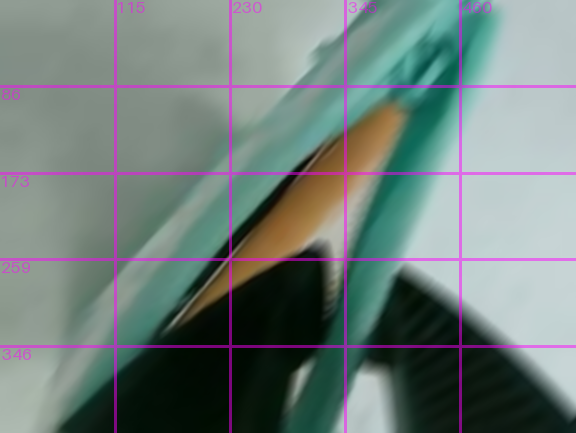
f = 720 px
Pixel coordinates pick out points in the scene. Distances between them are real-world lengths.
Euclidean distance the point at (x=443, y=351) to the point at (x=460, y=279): 9 in
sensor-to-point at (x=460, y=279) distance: 13 in
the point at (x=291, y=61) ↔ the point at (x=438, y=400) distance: 9 in
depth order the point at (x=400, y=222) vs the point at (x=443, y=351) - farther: the point at (x=400, y=222)
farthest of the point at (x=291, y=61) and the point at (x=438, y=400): the point at (x=291, y=61)
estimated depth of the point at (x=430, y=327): 5 in
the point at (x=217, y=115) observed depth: 12 in
